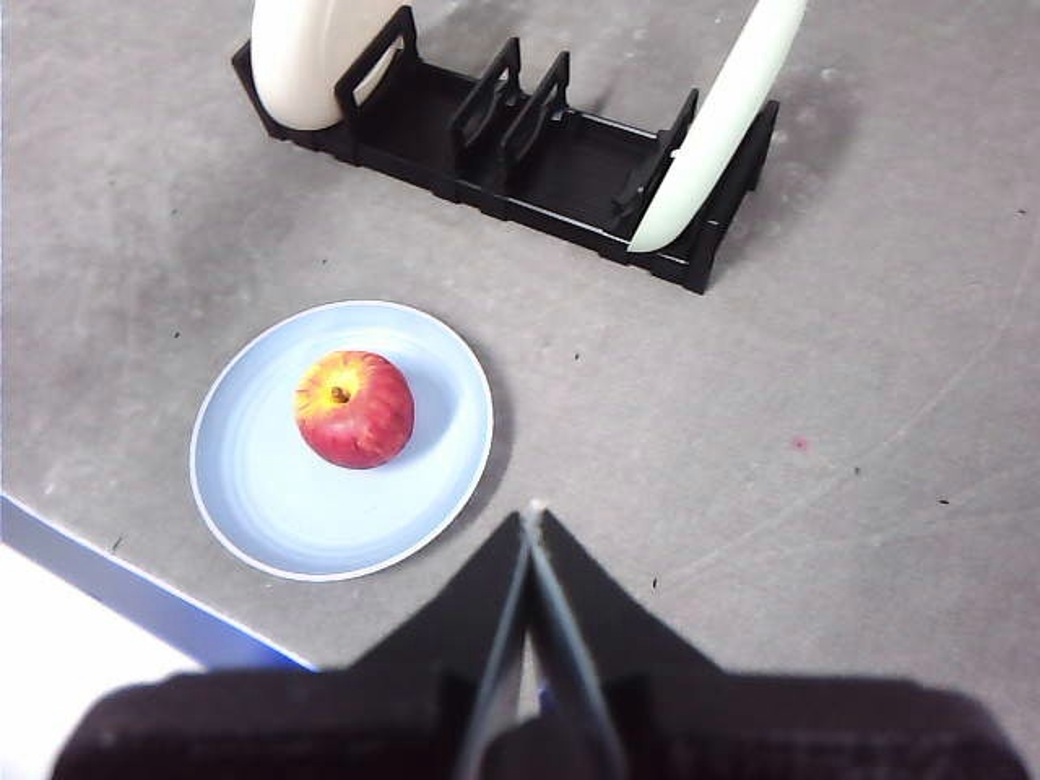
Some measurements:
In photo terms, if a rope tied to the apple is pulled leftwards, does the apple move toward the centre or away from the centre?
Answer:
away from the centre
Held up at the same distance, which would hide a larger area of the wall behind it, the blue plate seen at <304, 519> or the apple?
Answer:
the blue plate
